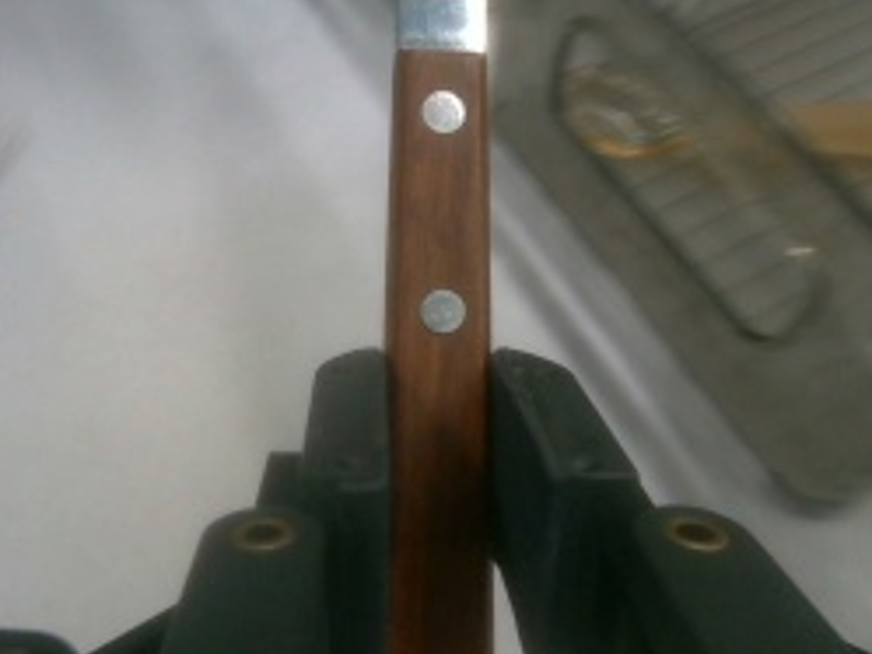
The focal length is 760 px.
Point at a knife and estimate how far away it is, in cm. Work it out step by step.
Pixel: (436, 375)
Edge pixels: (386, 360), (488, 360)
Apparent span = 488 - 386 = 102 px
Real span ≈ 1.2 cm
Distance = focal length * real span / apparent span = 760 * 1.2 / 102 = 8.9 cm
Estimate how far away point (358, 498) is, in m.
0.070
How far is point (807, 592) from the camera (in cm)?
17.1
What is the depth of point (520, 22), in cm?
19.2
